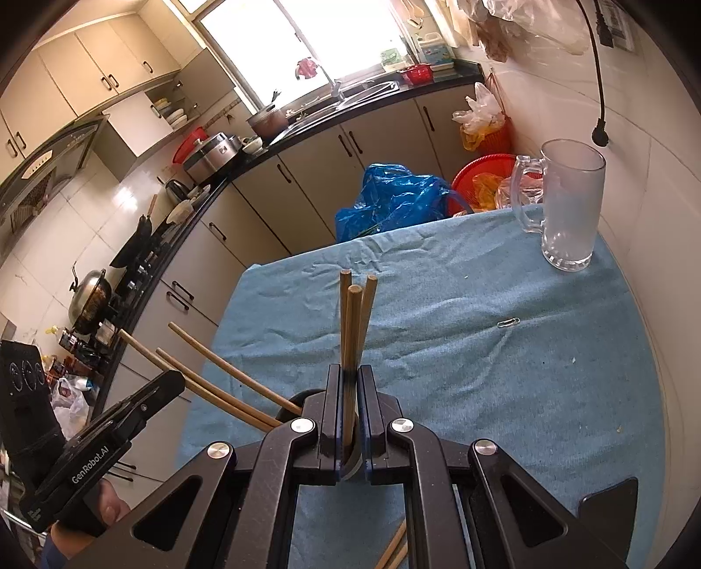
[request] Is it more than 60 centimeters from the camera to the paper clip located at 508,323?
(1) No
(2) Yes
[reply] 1
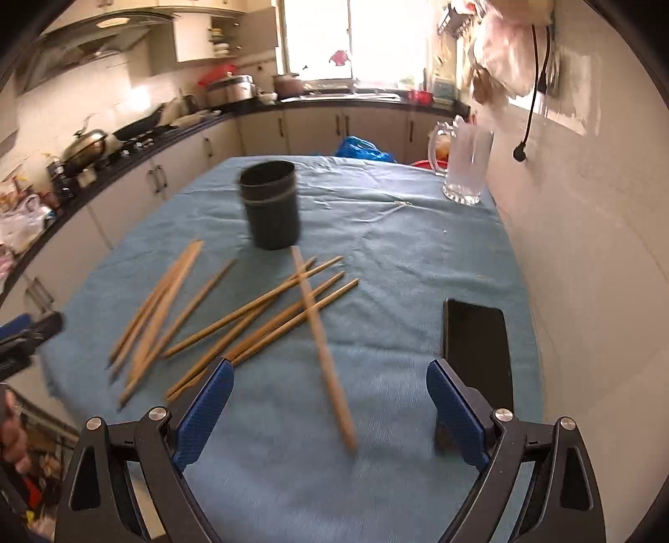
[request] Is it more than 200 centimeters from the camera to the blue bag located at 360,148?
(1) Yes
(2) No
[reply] 2
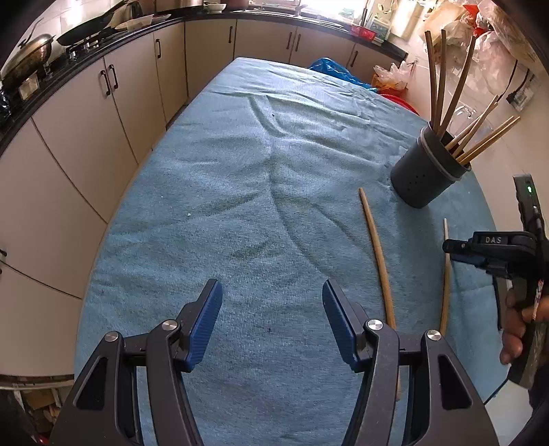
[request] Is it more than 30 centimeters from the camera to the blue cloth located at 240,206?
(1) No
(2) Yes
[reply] 1
